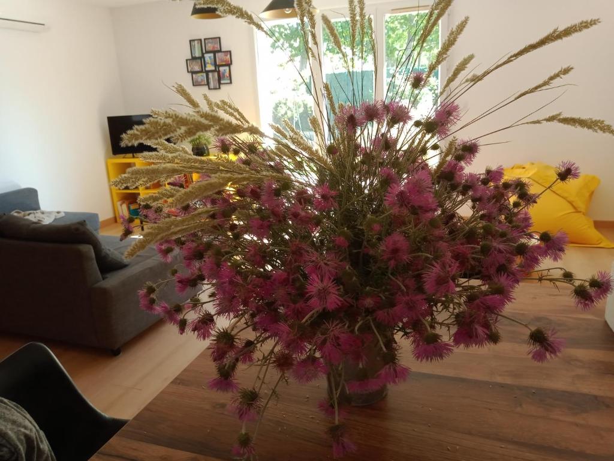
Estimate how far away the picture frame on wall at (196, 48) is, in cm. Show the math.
Edge pixels: (196, 39), (196, 57)
True size ≈ 22.5 cm
Size in pixels = 57 - 39 = 18 px
Focal length ≈ 460 px
Depth = focal length · true size / size in pixels = 460 · 22.5 / 18 = 575.0 cm
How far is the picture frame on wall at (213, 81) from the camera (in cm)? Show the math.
Edge pixels: (213, 71), (213, 89)
True size ≈ 22.2 cm
Size in pixels = 89 - 71 = 18 px
Depth = focal length · true size / size in pixels = 460 · 22.2 / 18 = 567.3 cm
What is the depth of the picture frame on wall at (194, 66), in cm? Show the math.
Edge pixels: (186, 65), (203, 65)
True size ≈ 20.2 cm
Size in pixels = 203 - 186 = 17 px
Depth = focal length · true size / size in pixels = 460 · 20.2 / 17 = 546.6 cm
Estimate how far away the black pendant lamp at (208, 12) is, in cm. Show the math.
Edge pixels: (191, 12), (222, 16)
True size ≈ 20.9 cm
Size in pixels = √((222 - 191)² + (16 - 12)²) = 31 px
Depth = focal length · true size / size in pixels = 460 · 20.9 / 31 = 310.1 cm
